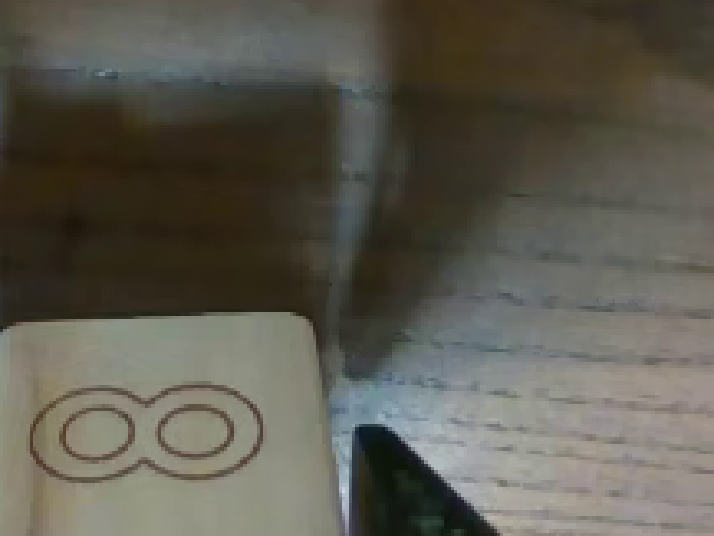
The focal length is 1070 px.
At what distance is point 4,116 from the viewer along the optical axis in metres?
0.086

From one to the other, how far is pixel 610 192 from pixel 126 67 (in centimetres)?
4.3

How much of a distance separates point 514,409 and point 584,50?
38 mm

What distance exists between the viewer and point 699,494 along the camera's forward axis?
0.401ft

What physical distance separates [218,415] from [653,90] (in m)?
0.044

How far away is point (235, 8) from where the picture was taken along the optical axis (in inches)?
3.27

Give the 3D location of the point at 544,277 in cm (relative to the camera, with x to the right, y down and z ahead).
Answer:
(1.6, 0.1, 10.3)

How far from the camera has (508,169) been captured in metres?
0.096

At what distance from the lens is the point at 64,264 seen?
9.5cm

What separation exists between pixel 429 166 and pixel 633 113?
0.017m

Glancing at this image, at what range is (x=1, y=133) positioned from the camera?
0.087m

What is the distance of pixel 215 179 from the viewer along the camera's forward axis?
0.092 meters

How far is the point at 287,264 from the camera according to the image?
0.099m

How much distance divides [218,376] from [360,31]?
3.2cm

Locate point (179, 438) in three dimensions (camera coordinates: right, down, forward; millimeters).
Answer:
(-14, 14, 87)

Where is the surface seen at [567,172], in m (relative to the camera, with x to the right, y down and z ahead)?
(0.017, -0.008, 0.097)

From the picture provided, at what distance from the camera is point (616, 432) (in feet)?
0.380
